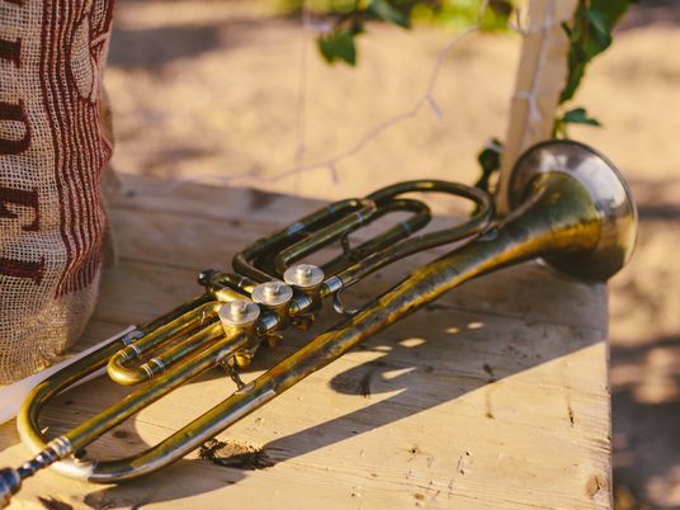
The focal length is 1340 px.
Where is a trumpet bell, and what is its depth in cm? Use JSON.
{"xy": [591, 188], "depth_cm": 103.2}
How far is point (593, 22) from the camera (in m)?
1.084
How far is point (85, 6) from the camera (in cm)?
86.9
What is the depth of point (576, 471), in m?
0.900
